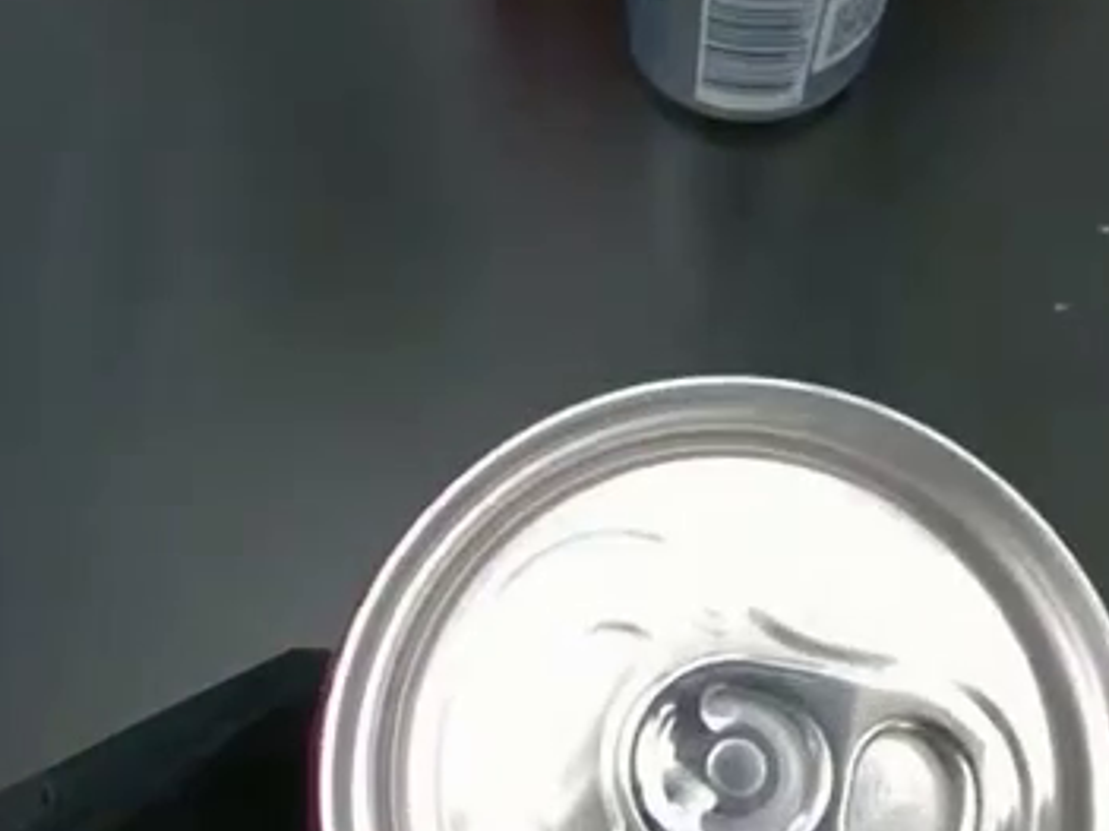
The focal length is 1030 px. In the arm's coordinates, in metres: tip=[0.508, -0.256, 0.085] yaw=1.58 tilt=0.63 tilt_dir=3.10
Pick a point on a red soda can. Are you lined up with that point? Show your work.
Red soda can: at (740, 744)
Where the gripper would land if it went straight down: (700, 708)
Offset right in the picture ~ -0.003 m
Offset up in the picture ~ -0.007 m
Picture right, in the arm's axes = (cos(yaw), sin(yaw)) = (cos(1.58), sin(1.58)) = (-0.009, 1.000)
Picture up, in the arm's axes = (-sin(yaw), cos(yaw)) = (-1.000, -0.009)
Move = offset right * picture right + offset up * picture up = -0.003 * (-0.009, 1.000) + (-0.007) * (-1.000, -0.009) = (0.007, -0.003) m
Target = tip + move = (0.508, -0.256) + (0.007, -0.003) = (0.515, -0.259) m
Distance to move = sqrt(0.007**2 + (-0.003)**2) = 0.008 m
Lined up (within 0.02 m)? 0.008 < 0.02, so yes
